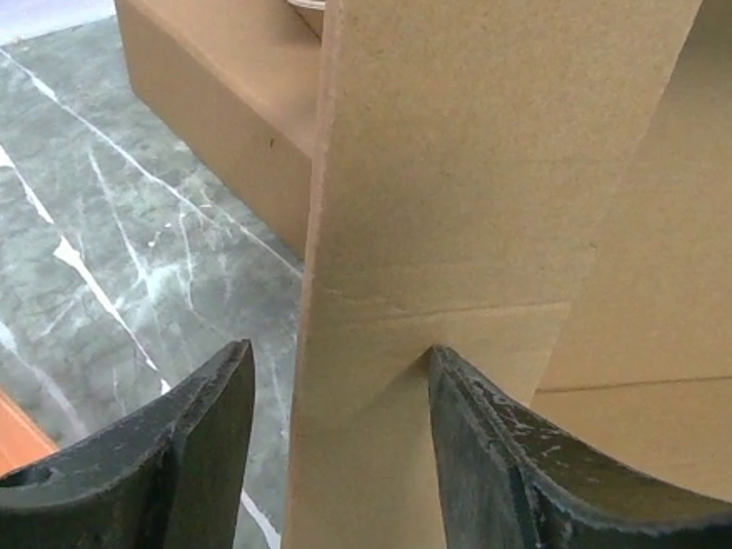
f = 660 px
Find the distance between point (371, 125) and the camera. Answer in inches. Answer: 4.3 in
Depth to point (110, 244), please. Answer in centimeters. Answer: 28.5 cm
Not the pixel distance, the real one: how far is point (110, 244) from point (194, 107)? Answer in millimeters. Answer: 75 mm
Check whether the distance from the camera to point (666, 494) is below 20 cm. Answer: yes
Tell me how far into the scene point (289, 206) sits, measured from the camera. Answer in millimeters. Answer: 278 mm
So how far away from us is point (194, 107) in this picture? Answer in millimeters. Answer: 304 mm
